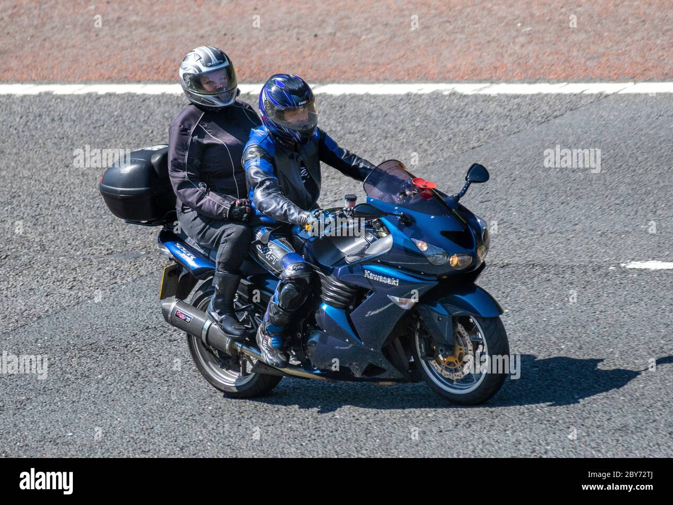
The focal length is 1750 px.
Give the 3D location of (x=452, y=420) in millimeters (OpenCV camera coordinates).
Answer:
(651, 943, 9836)

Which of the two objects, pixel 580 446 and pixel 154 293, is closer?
pixel 580 446

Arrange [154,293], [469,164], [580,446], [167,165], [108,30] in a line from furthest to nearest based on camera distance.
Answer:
[108,30], [469,164], [154,293], [167,165], [580,446]

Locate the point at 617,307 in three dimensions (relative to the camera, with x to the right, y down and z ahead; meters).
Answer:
(2.01, 0.39, 12.55)

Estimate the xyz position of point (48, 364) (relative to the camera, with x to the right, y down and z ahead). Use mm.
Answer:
(-1994, 772, 12133)

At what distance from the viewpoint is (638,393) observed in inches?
399

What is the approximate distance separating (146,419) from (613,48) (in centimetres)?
1465

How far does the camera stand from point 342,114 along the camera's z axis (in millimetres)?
21656

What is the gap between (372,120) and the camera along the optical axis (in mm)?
21109

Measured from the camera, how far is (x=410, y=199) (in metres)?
9.60

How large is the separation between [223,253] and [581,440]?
243 centimetres

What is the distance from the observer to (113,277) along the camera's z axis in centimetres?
1493

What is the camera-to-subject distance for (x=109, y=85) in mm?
24609

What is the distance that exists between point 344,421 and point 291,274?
0.94 metres

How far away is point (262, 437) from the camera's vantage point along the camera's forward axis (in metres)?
10.0

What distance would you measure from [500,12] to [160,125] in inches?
279

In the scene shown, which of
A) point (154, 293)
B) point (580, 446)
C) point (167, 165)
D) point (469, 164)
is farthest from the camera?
point (469, 164)

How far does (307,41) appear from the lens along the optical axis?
87.8 feet

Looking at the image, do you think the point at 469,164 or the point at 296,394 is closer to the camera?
the point at 296,394

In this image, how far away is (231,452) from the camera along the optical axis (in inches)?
383

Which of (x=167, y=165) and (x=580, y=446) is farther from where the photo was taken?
(x=167, y=165)

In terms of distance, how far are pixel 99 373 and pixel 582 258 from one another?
14.8 feet

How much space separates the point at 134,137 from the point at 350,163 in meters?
10.7
